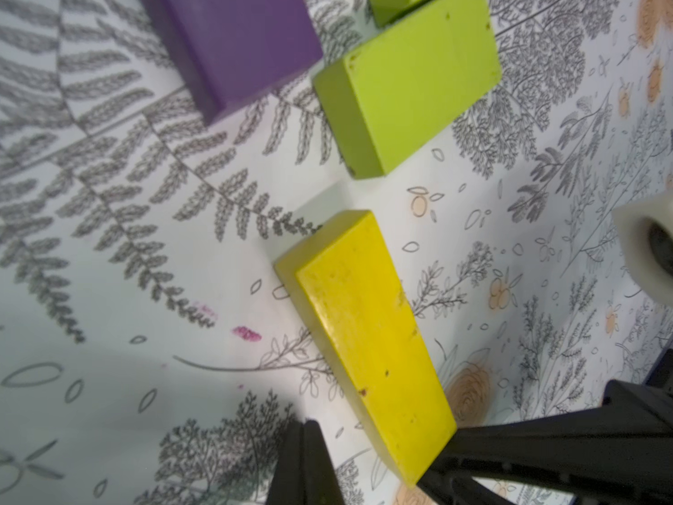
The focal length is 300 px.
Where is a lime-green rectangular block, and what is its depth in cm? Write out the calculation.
Pixel: (398, 89)
Opposite edges: (385, 31), (445, 126)
Apparent span = √((445 - 385)² + (126 - 31)²) = 112 px
Actual span ≈ 3.0 cm
Distance = focal length × actual span / apparent span = 300 × 3.0 / 112 = 8.0 cm
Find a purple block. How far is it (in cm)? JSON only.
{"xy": [241, 42], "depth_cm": 6.1}
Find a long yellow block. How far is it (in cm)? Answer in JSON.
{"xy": [337, 273], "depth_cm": 8.0}
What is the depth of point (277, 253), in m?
0.086
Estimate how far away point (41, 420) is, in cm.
6.6
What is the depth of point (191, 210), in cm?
7.4
